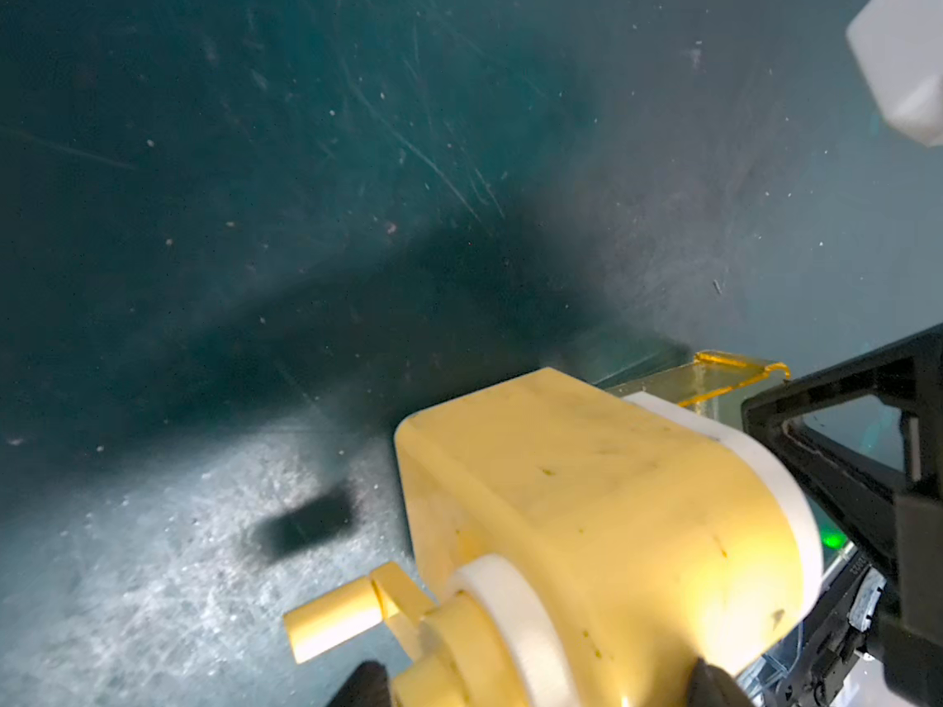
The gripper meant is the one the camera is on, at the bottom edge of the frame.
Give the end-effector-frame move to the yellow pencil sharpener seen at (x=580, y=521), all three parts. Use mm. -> right: 6, then up: 26, then forward: 12
